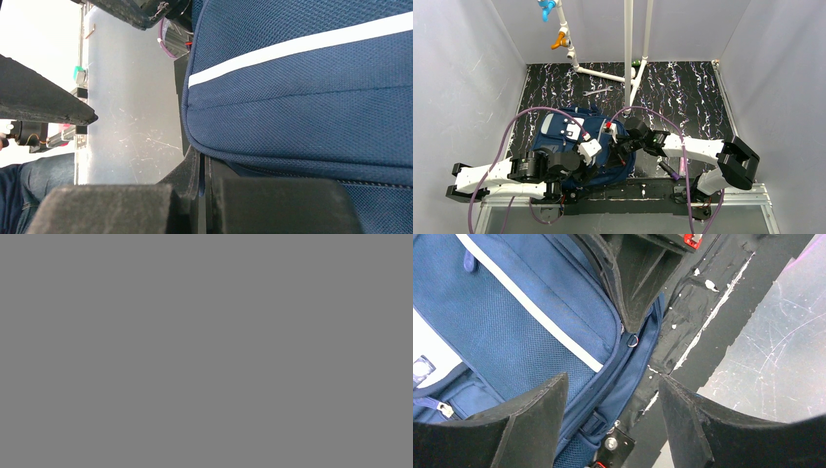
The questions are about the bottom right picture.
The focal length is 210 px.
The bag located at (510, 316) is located 13.6 cm from the end effector's fingertips.
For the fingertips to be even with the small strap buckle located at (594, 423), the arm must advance 2.3 cm.
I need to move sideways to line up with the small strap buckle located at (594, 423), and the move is 2.6 cm to the left.
